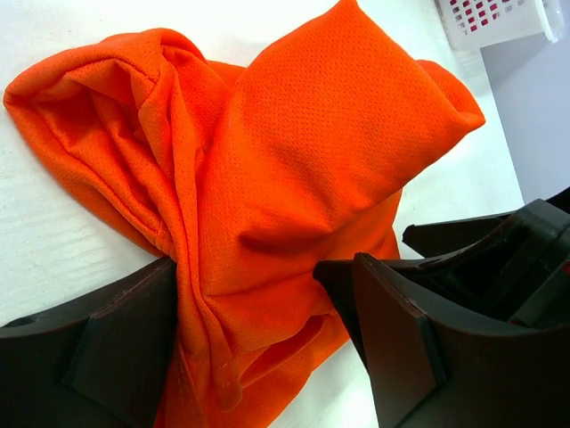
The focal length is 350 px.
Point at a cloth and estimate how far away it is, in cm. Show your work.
Position in the image: (254, 173)
Opposite edges: (145, 247), (469, 94)
Span in the image = √((469 - 145)² + (247 - 94)²) = 358 px
Actual span ≈ 13.5 cm
Depth = focal length × actual span / span in the image = 350 × 13.5 / 358 = 13.2 cm
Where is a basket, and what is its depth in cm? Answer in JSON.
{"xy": [476, 24], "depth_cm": 42.6}
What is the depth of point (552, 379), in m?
0.044
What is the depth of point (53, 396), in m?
0.065
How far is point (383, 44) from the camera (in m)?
0.115
